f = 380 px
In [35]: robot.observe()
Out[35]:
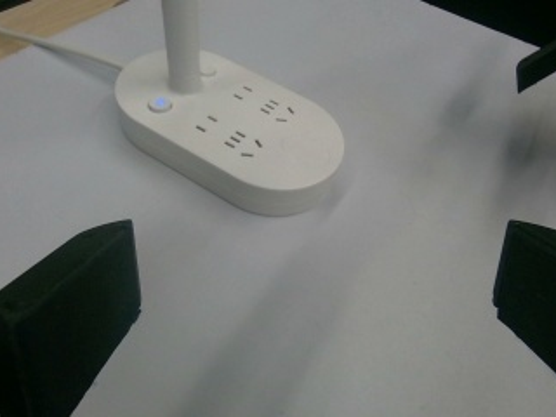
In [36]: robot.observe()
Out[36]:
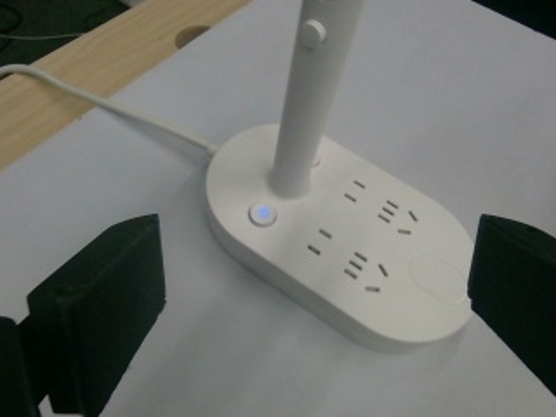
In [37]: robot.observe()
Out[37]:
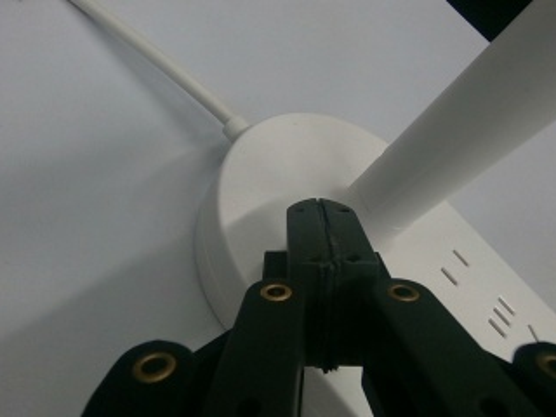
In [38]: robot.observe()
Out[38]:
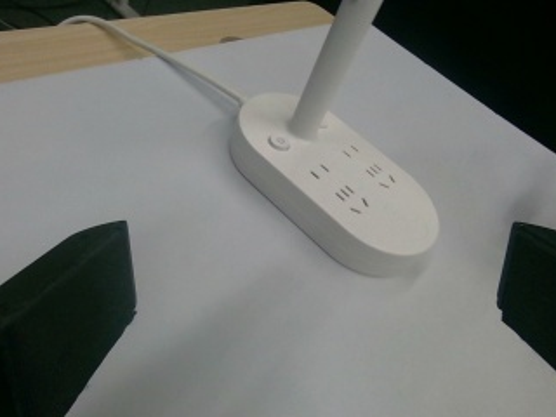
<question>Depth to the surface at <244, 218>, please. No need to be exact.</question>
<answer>Approx. 10 inches.</answer>
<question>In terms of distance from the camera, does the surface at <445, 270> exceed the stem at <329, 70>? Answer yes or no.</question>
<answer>Yes.</answer>
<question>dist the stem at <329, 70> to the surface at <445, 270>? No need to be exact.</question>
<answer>Approx. 7 inches.</answer>
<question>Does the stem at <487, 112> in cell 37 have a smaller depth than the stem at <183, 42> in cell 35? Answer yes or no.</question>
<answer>Yes.</answer>
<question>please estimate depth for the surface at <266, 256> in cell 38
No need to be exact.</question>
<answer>Approx. 10 inches.</answer>
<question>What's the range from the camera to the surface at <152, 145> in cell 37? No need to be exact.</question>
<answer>Approx. 6 inches.</answer>
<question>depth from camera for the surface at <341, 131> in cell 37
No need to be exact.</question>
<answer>Approx. 6 inches.</answer>
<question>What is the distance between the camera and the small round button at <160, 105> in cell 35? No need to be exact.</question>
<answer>Approx. 10 inches.</answer>
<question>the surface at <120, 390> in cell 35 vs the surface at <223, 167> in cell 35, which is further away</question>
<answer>The surface at <223, 167> in cell 35.</answer>
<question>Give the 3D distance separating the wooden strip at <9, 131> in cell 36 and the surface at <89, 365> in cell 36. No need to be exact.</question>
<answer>Approx. 12 inches.</answer>
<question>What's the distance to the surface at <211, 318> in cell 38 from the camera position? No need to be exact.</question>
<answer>Approx. 8 inches.</answer>
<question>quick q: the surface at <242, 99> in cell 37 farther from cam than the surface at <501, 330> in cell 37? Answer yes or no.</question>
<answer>Yes.</answer>
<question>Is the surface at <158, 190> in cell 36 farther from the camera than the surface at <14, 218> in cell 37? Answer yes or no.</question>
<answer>Yes.</answer>
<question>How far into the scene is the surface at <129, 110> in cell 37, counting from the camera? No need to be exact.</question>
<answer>Approx. 6 inches.</answer>
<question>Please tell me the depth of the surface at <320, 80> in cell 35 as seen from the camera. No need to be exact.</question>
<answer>Approx. 14 inches.</answer>
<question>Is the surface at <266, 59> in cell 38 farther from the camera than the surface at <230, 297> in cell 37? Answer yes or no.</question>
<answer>Yes.</answer>
